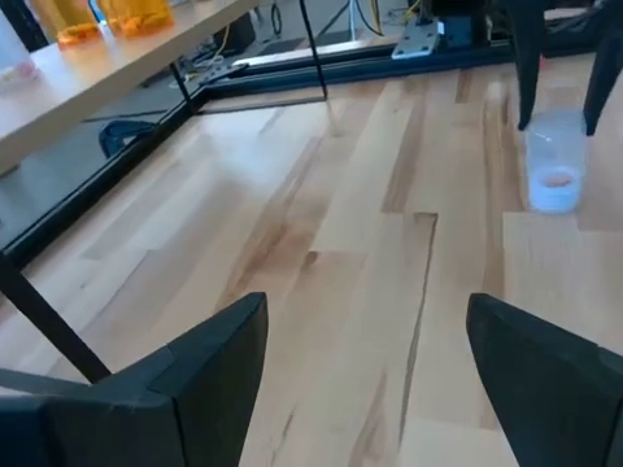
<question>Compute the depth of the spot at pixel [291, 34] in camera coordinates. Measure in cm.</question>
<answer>399.1 cm</answer>
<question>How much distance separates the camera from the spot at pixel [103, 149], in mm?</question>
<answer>532 mm</answer>
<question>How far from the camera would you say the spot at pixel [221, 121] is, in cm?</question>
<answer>55.3 cm</answer>
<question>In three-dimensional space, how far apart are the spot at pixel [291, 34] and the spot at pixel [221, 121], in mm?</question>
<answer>3852 mm</answer>
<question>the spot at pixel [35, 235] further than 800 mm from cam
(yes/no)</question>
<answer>no</answer>
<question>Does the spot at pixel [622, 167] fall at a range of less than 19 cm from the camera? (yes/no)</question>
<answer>no</answer>
